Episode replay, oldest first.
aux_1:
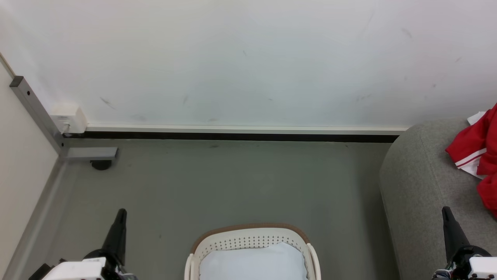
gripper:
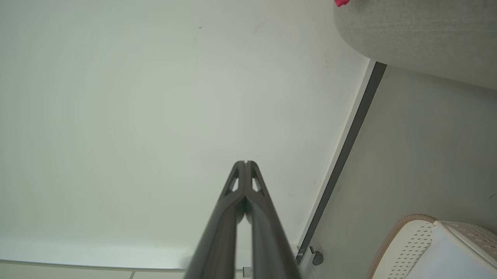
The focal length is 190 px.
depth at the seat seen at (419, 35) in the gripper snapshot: 7.4 in
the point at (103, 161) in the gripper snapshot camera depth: 28.7 in
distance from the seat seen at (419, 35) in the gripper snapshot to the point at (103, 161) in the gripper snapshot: 36.4 in
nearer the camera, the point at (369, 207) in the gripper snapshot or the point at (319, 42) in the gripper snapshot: The point at (319, 42) in the gripper snapshot
